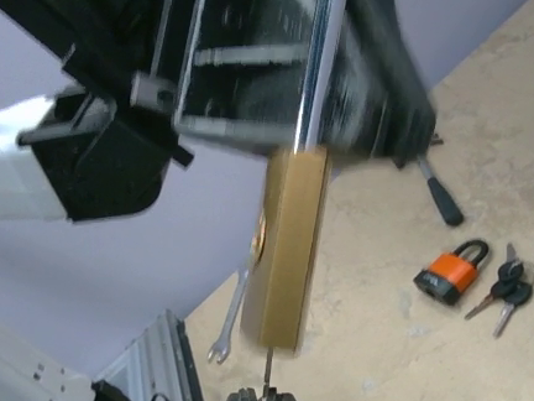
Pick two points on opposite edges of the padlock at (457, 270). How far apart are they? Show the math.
Physical size ≈ 3.9 cm
Endpoints: (442, 255), (471, 284)
Size in pixels = sqrt((471 - 442)^2 + (284 - 255)^2) = 41 px
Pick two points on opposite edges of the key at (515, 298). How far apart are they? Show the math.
Physical size ≈ 4.4 cm
Endpoints: (495, 324), (528, 284)
Size in pixels = sqrt((528 - 495)^2 + (324 - 284)^2) = 52 px
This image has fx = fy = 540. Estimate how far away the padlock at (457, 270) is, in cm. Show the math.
Distance = focal length * physical size / size in pixels = 540 * 3.9 / 41 = 51.4 cm
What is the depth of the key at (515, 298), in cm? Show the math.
Distance = focal length * physical size / size in pixels = 540 * 4.4 / 52 = 45.7 cm
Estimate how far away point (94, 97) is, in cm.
28.9
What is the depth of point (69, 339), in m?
0.835
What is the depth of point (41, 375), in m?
0.499
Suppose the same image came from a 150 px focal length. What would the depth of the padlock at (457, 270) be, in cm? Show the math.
Distance = focal length * physical size / size in pixels = 150 * 3.9 / 41 = 14.3 cm
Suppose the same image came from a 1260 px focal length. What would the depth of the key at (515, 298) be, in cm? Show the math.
Distance = focal length * physical size / size in pixels = 1260 * 4.4 / 52 = 106.6 cm
